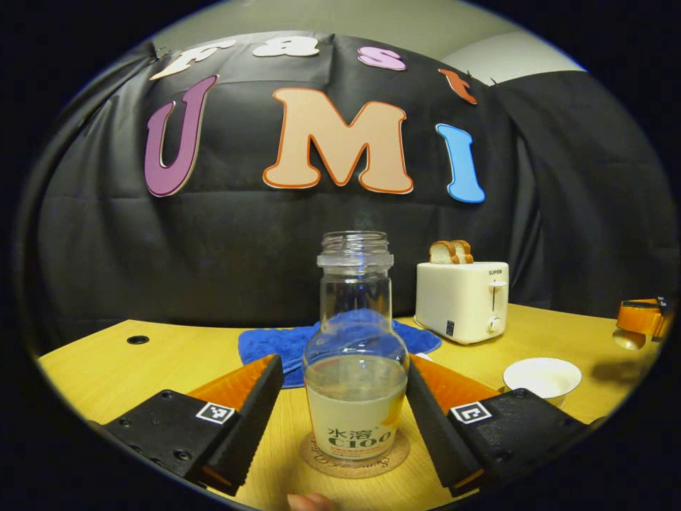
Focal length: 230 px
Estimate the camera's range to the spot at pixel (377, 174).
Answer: 471 millimeters.
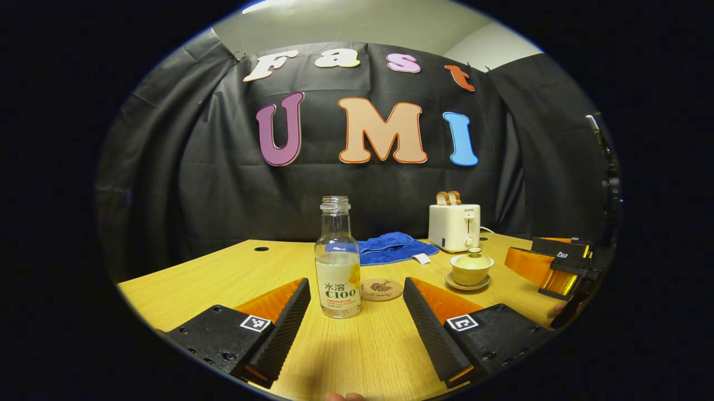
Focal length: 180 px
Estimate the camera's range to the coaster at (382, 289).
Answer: 294 millimeters.
